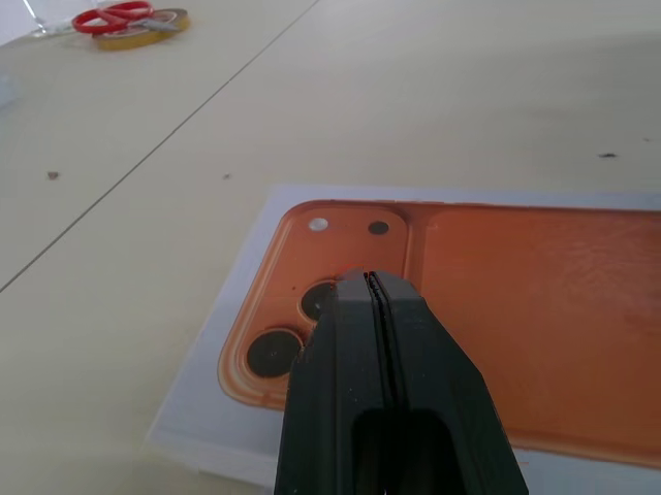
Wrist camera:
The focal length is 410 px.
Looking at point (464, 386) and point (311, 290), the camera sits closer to point (464, 386).
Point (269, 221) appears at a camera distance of 18.1 cm.
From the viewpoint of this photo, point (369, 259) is 14.3 cm away.
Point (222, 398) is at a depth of 12.1 cm.
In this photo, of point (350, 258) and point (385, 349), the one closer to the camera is point (385, 349).
